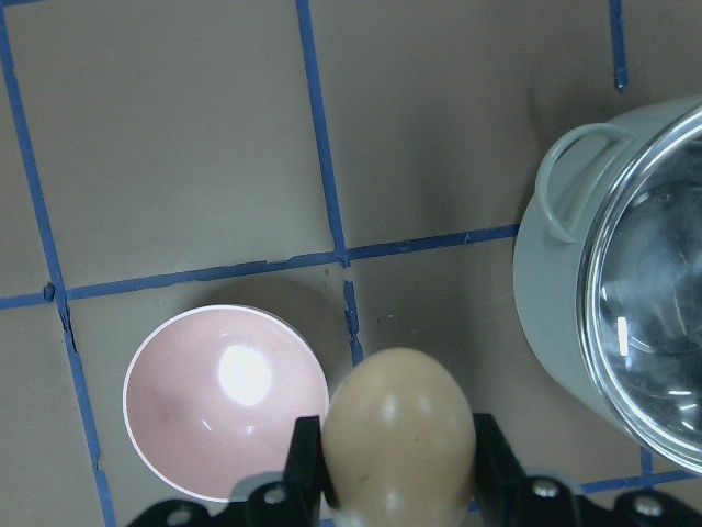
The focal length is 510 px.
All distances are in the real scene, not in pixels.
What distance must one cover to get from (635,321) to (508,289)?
0.097 metres

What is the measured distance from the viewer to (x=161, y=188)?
0.413m

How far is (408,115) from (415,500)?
1.080 feet

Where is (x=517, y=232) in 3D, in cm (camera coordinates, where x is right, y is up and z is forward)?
(13.4, 2.5, 42.1)

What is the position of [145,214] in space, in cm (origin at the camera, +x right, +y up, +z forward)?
(-17.2, 3.9, 41.5)

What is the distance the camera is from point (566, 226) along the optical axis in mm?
309

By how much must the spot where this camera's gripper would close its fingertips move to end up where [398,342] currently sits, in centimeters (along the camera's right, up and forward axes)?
(2.5, -0.9, 27.1)

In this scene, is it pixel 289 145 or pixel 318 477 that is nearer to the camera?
pixel 318 477

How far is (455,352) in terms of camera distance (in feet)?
1.420

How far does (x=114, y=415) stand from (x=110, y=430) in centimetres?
1.5

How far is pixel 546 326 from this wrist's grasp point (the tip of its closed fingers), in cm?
22.4

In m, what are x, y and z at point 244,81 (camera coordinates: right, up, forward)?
(-0.089, 0.143, 0.402)

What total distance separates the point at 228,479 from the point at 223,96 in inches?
11.86

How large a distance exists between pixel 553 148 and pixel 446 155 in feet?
0.406

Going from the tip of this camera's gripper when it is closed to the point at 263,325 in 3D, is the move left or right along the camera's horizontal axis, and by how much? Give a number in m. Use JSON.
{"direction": "left", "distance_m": 0.085}

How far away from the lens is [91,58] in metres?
0.399

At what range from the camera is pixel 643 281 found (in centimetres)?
38.9

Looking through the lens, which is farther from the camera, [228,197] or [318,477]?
[228,197]

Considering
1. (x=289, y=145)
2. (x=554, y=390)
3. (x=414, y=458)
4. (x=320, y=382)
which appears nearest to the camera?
(x=414, y=458)

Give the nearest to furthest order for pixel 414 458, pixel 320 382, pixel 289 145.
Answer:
pixel 414 458 → pixel 320 382 → pixel 289 145

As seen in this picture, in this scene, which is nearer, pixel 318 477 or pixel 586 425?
pixel 318 477

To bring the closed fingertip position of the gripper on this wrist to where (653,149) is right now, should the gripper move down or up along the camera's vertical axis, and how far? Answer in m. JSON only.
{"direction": "up", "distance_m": 0.122}

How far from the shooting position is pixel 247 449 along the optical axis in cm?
41.9

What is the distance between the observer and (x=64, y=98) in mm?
403

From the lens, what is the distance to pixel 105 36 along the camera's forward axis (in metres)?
0.397

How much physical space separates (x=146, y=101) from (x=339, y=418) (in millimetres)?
350

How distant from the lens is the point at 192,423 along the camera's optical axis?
42.0 cm
